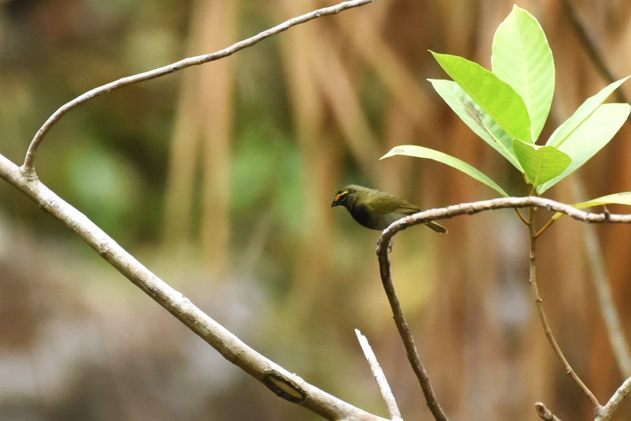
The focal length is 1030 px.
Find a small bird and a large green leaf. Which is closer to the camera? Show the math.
Small bird: pixel (377, 208), depth ~ 104.3 cm
Large green leaf: pixel (525, 63), depth ~ 78.8 cm
Compare the depths: 78.8 < 104.3
Answer: large green leaf
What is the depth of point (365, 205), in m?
1.057
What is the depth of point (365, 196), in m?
1.071
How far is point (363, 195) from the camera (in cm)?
107.6
